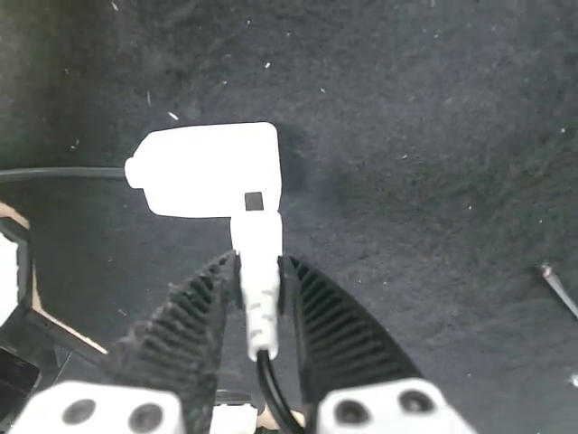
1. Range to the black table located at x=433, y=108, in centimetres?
The camera is 14.2 centimetres from the black table located at x=433, y=108.
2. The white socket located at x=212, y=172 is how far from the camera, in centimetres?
That's 14.2 centimetres.
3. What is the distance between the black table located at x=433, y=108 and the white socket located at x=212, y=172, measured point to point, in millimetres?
Straight line: 79 millimetres.
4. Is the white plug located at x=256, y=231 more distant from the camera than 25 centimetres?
no
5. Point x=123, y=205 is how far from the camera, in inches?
Maybe 6.9 inches.
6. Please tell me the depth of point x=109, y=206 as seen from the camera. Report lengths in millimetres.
Approximately 175 millimetres.
